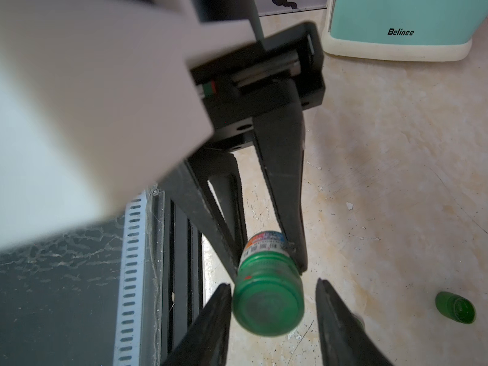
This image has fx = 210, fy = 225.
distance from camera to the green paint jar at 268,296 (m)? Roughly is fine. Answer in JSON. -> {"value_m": 0.09}
